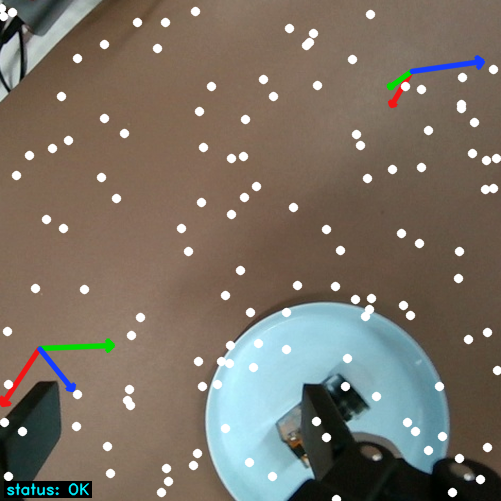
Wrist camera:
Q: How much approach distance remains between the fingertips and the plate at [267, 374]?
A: approx. 16.3 cm
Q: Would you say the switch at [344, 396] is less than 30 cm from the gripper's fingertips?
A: yes
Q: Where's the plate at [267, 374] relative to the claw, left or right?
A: right
